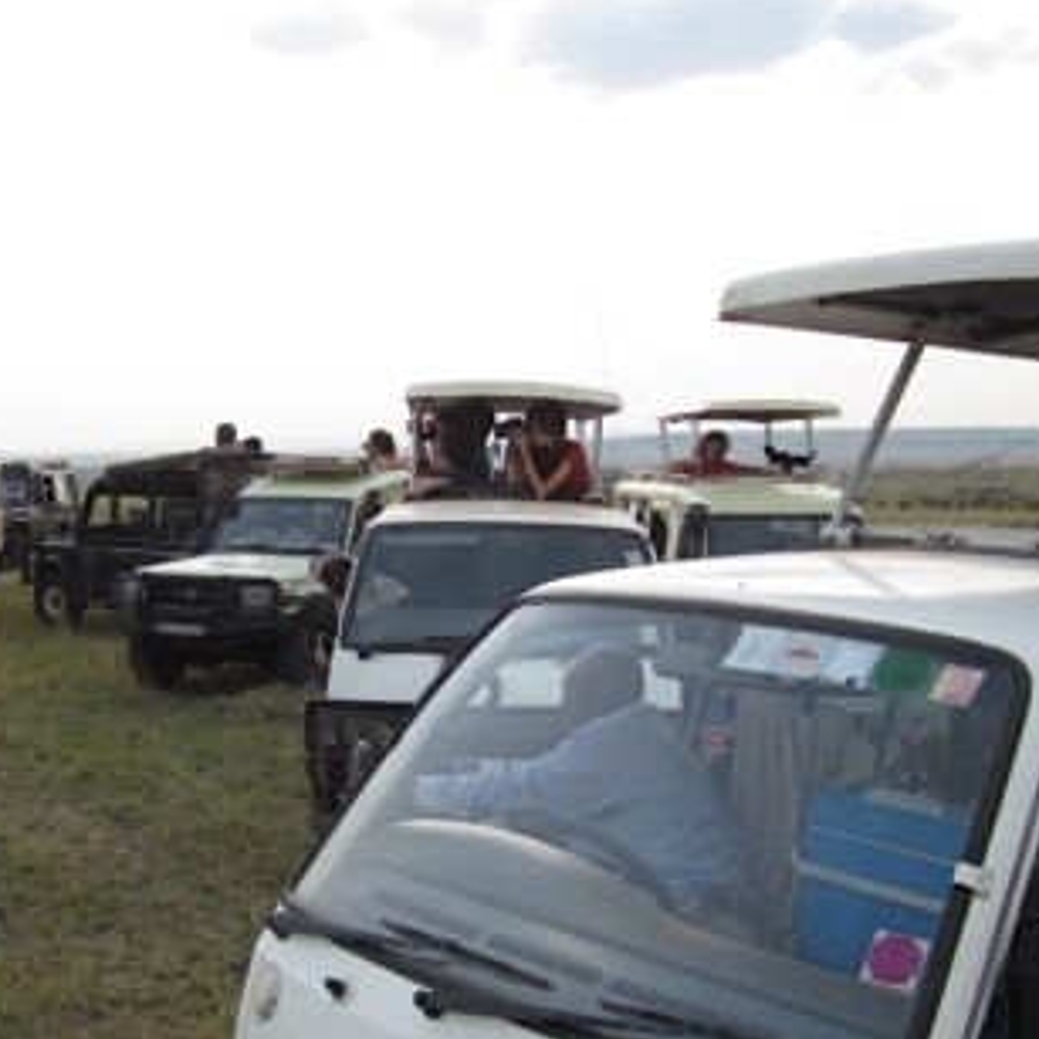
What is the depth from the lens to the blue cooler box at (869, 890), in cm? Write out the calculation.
Opposite edges: (903, 795), (851, 978)
True size across the line of sight ≈ 31.2 cm
Apparent size = sqrt((903 - 851)^2 + (978 - 795)^2) = 190 px
Focal length ≈ 1670 px
Depth = focal length * true size / apparent size = 1670 * 31.2 / 190 = 274.2 cm
